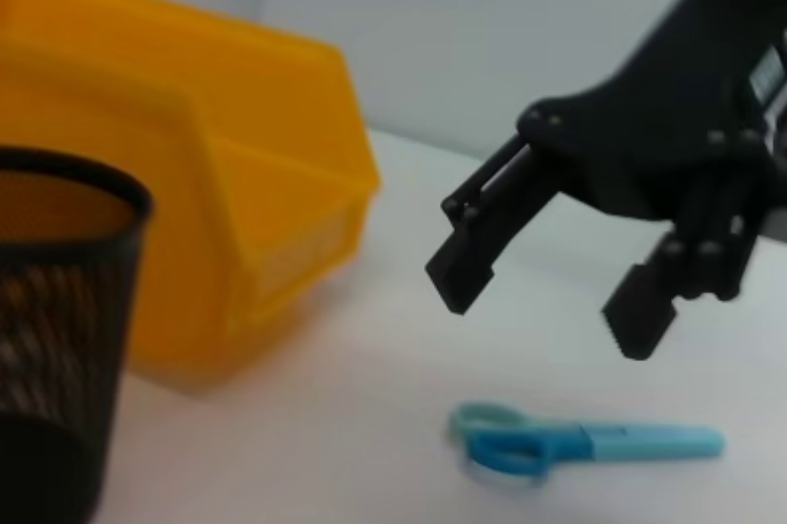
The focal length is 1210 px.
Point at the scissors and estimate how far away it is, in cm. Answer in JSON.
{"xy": [509, 443], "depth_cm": 47.8}
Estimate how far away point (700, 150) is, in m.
0.382
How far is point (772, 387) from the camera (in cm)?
59.8
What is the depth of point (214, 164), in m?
0.461
